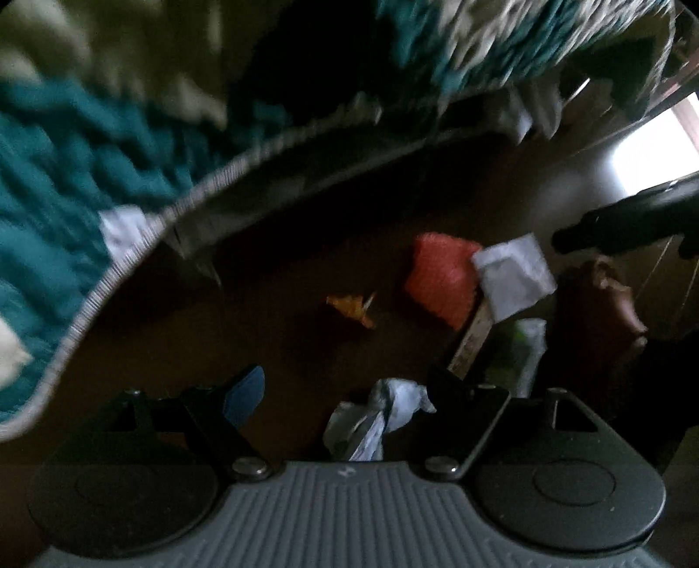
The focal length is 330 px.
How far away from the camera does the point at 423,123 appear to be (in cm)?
27.5

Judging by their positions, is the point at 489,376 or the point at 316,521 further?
the point at 489,376

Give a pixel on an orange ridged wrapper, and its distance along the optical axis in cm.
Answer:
[439, 280], 35.5 cm

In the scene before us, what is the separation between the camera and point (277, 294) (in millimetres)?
353

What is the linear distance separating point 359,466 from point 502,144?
19.79 inches

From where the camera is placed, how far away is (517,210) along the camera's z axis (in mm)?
406

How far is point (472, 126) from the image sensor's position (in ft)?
1.036

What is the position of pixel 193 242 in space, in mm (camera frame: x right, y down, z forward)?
(-122, -42, 244)

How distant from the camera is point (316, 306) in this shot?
13.94 inches

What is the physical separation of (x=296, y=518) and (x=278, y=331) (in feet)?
1.001

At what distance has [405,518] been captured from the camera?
46 mm

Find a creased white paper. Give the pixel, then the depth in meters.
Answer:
(513, 273), 0.350 meters

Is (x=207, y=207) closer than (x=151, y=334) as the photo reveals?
Yes

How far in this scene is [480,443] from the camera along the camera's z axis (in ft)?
0.215

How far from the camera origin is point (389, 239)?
1.243 feet

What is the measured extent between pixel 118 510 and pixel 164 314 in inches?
13.05

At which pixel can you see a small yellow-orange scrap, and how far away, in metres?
[352,306], 0.326 metres

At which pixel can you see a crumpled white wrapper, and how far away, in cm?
[380,420], 29.4 cm

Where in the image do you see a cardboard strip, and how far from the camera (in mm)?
(474, 341), 345 mm

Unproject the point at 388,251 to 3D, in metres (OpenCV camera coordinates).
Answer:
(0.053, -0.049, 0.376)

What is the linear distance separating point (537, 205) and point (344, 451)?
1.399ft
